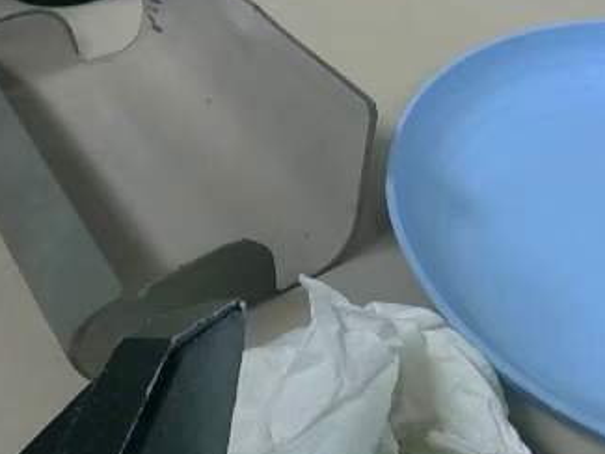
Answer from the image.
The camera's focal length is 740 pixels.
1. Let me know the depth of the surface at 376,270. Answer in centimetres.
It's 20.9 centimetres away.
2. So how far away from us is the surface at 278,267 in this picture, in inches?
Its depth is about 8.3 inches.
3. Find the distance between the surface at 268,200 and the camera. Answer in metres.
It's 0.231 metres away.
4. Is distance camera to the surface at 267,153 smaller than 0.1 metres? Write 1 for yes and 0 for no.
0
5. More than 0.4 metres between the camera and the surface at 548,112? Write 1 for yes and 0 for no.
0
